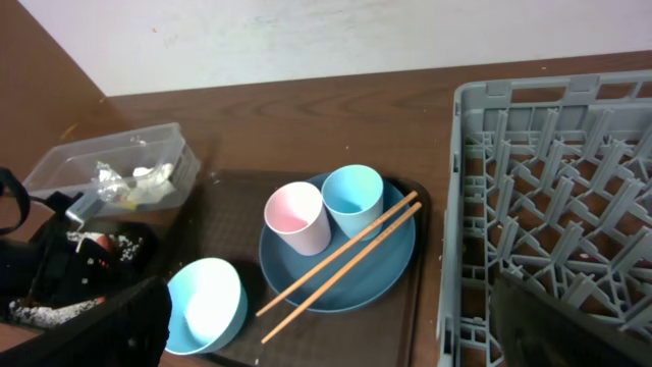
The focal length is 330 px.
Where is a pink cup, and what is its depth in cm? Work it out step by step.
Position in the image: (295, 212)
Edge pixels: (276, 191), (328, 243)
Apparent span = sqrt((328 - 276)**2 + (243 - 191)**2) = 74 px
Real span ~ 9.7 cm
Depth = focal length * real span / apparent span = 330 * 9.7 / 74 = 43.3 cm
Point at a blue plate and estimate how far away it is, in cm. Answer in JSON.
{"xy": [374, 274], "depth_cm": 41.4}
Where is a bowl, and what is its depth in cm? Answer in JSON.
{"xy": [207, 291], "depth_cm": 45.6}
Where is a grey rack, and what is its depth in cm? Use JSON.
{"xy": [548, 219], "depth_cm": 37.8}
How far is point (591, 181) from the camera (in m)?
0.400
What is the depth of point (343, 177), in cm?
43.5
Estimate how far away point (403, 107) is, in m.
0.605
